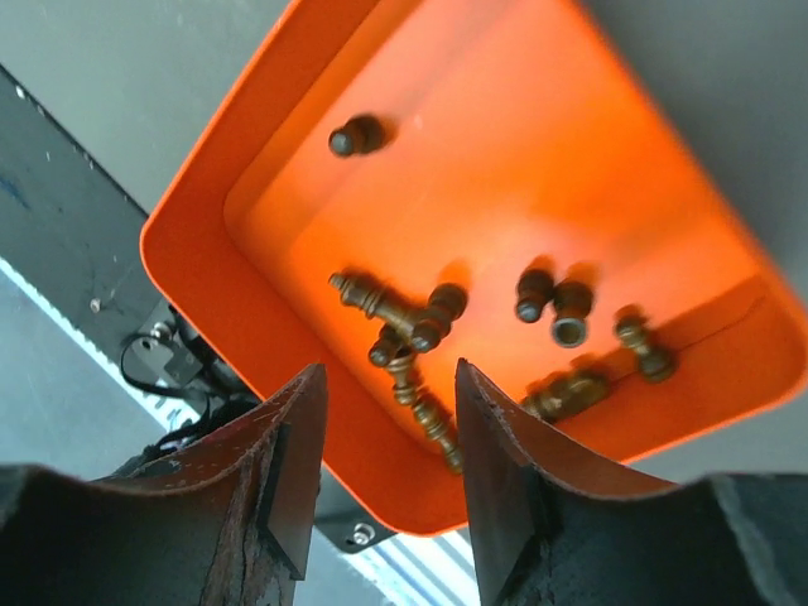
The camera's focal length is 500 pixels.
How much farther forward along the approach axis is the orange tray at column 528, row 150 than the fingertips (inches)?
3.5 inches
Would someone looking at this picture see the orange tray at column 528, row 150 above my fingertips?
Yes
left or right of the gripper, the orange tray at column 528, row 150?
Right
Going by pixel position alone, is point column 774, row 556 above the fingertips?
No
